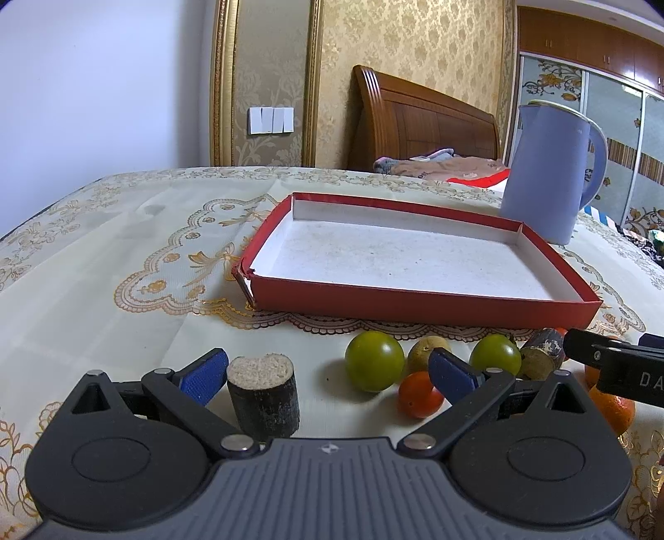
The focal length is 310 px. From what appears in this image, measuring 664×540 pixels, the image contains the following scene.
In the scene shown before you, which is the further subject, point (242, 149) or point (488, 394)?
point (242, 149)

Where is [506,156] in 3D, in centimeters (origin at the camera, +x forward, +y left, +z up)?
(278.0, -191.6, 128.8)

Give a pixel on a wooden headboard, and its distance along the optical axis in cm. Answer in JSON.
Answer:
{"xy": [415, 120], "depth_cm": 136.1}

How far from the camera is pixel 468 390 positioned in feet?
0.312

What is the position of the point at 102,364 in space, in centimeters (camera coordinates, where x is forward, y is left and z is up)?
(16.0, 15.0, -5.9)

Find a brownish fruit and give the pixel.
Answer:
(423, 350)

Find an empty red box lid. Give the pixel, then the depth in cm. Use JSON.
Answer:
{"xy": [415, 309], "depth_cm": 21.1}

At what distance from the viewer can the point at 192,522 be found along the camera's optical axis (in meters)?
0.035

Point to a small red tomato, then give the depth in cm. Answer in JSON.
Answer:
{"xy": [418, 395], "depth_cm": 14.8}

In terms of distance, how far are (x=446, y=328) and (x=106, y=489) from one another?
0.228 m

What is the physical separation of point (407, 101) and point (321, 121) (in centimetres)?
50.6

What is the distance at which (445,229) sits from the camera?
1.220 ft

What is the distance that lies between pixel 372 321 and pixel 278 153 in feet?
3.014

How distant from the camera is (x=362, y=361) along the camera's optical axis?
6.34 inches

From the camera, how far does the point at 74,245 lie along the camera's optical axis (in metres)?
0.293

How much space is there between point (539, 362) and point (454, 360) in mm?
95

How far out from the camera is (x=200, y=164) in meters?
0.897

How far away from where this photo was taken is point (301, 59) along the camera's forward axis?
2.881 ft

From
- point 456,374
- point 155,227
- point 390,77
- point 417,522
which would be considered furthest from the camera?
point 390,77

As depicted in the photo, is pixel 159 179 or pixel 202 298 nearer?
pixel 202 298

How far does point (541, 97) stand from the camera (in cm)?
245.1

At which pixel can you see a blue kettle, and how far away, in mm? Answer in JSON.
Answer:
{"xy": [548, 170], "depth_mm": 382}

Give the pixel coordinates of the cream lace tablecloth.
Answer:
(125, 270)
